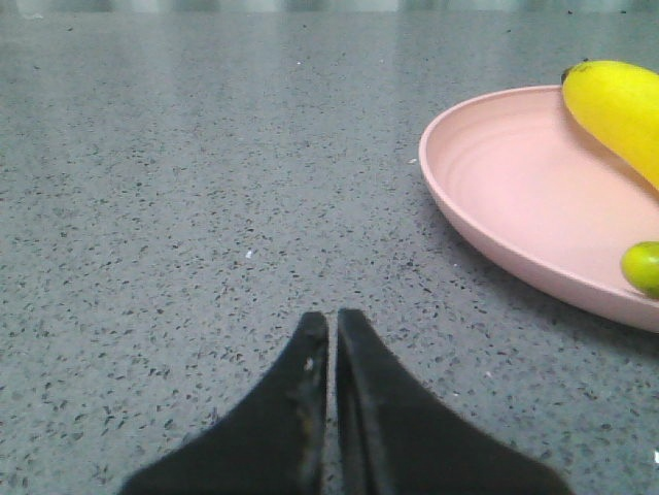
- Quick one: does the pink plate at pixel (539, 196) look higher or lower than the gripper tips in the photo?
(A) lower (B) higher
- B
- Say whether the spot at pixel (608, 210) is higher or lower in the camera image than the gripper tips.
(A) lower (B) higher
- B
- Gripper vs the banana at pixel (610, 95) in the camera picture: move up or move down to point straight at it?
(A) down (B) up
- B
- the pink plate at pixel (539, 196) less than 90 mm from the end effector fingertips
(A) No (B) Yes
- A
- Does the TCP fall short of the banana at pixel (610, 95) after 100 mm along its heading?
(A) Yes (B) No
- A
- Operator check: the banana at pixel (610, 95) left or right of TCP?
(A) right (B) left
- A
